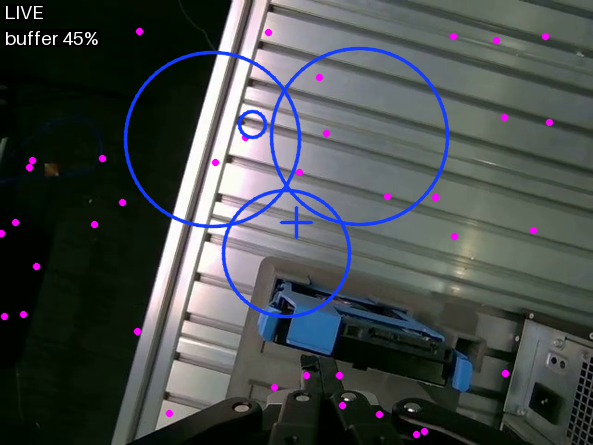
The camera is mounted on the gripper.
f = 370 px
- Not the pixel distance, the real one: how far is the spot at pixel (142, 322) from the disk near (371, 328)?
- 43.7 inches
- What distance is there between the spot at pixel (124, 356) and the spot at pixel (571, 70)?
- 49.9 inches
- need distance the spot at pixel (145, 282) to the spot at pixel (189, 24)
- 33.3 inches
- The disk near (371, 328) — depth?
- 8.1 inches
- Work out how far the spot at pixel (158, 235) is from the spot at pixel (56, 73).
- 24.5 inches
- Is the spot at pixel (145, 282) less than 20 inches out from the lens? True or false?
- false
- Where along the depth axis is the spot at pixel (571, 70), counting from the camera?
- 14.4 inches
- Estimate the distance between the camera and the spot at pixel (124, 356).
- 45.2 inches
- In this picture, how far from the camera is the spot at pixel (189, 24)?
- 46.7 inches
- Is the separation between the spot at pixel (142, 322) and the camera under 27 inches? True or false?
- false
